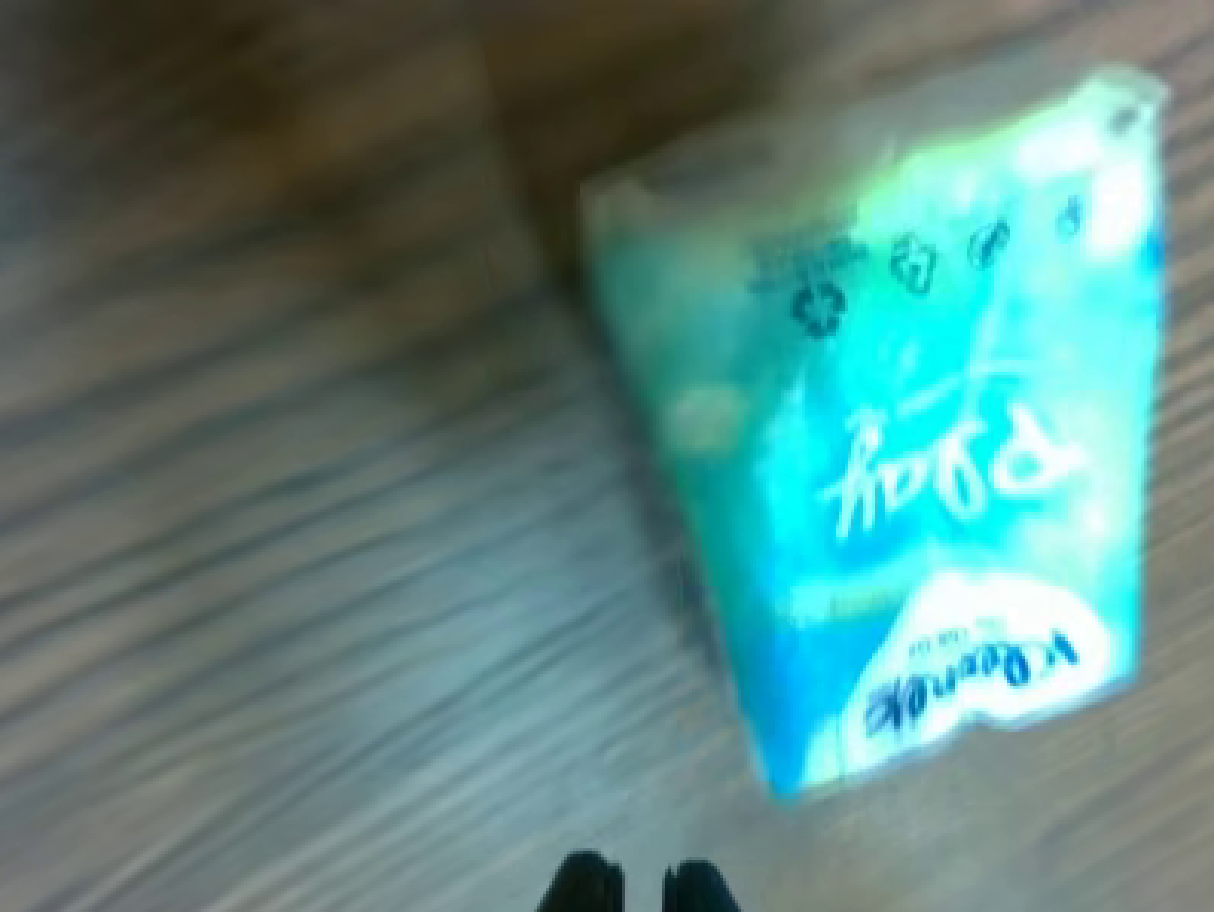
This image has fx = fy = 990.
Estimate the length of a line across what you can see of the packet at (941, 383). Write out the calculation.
Actual span: about 7.5 cm
Opposite edges: (850, 103), (1048, 712)
Span in the image = sqrt((1048 - 850)^2 + (712 - 103)^2) = 640 px
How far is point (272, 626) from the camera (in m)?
0.12
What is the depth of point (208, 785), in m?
0.13
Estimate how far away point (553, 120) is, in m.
0.10
